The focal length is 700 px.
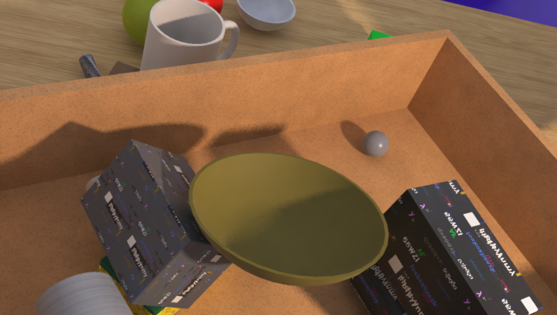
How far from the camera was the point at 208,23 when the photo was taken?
2.521ft

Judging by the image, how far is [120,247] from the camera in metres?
0.560

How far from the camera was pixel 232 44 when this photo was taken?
0.801 meters

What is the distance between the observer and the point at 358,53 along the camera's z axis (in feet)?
2.458

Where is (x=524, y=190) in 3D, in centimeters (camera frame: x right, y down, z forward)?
(26.7, 3.6, 75.6)

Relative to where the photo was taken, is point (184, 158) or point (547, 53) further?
point (547, 53)

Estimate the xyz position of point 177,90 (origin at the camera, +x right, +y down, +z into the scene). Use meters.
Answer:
(-0.095, -0.063, 0.654)

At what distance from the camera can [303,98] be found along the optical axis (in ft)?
2.508

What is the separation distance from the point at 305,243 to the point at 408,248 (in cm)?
9.1

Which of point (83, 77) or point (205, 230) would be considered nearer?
point (205, 230)

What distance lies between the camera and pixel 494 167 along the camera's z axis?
2.577ft

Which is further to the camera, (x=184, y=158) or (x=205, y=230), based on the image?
(x=184, y=158)

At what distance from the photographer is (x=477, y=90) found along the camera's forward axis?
30.94 inches

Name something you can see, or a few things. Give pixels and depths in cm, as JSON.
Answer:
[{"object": "box", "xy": [152, 228], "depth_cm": 54.5}, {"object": "bowl", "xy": [288, 218], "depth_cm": 60.8}, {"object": "ball", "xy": [375, 144], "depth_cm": 79.1}]

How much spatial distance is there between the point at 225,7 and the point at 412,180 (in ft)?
1.129

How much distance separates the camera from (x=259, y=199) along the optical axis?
613 millimetres

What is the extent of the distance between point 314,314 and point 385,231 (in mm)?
133

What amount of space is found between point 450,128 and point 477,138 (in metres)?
0.042
